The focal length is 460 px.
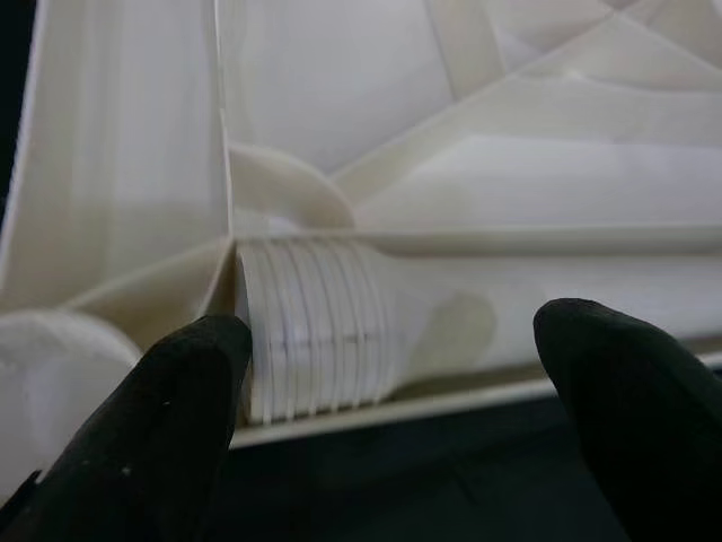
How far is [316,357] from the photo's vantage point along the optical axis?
10.2cm

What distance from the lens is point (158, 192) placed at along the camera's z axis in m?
0.14

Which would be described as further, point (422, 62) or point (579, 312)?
point (422, 62)

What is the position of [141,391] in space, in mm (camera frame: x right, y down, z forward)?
(-32, 17, 65)

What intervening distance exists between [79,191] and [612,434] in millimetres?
142

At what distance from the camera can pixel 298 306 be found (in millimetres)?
103

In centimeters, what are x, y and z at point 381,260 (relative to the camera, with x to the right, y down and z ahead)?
(0.4, -0.3, 11.9)

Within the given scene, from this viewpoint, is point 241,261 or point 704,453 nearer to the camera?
point 704,453

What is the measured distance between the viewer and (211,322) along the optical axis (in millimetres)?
88

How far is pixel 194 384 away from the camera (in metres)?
0.07

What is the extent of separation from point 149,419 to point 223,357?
0.062 feet

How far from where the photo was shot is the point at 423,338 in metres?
0.12

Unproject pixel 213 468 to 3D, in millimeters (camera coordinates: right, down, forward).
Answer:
(-25, 32, 75)

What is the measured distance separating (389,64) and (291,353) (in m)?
0.13

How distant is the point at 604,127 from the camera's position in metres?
0.20

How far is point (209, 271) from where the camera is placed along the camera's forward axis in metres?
0.12

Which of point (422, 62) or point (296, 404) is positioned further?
point (422, 62)

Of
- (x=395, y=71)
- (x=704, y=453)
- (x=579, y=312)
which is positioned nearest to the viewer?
(x=704, y=453)

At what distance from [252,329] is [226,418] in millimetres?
22

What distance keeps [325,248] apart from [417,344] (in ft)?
0.11

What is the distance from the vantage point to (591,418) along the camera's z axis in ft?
0.26

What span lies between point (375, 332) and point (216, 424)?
1.66 inches

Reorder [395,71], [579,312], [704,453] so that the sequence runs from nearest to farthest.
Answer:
1. [704,453]
2. [579,312]
3. [395,71]
